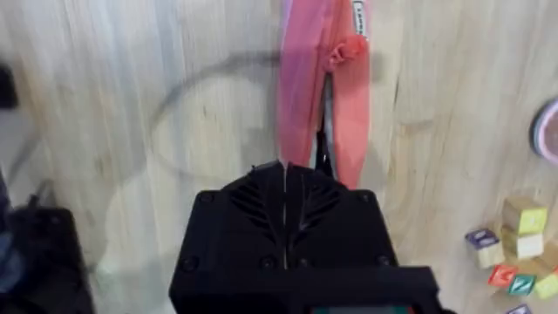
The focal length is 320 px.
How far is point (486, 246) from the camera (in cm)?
38.4
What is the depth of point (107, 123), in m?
0.352
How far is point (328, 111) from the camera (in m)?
0.260
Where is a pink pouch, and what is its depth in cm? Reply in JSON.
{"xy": [326, 48], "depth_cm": 24.5}
